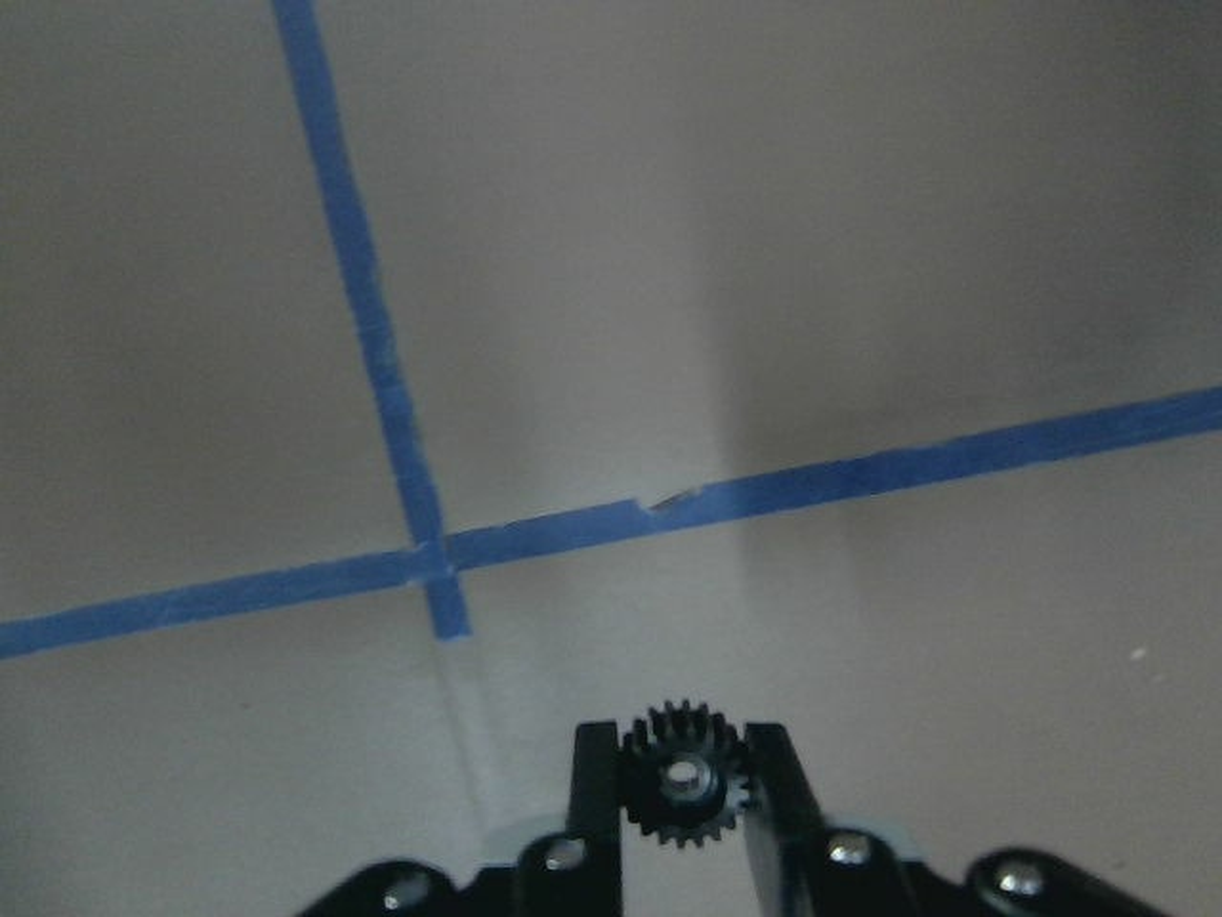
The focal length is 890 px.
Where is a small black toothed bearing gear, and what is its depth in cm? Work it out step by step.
Pixel: (684, 778)
Endpoints: (685, 702), (685, 845)
Size in pixels = 845 - 702 = 143 px
Physical size ≈ 2.3 cm
Distance from the camera = focal length · physical size / size in pixels = 890 · 2.3 / 143 = 14.3 cm
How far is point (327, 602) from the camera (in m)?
0.233
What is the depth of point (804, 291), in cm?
20.7
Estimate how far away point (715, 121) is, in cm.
20.3
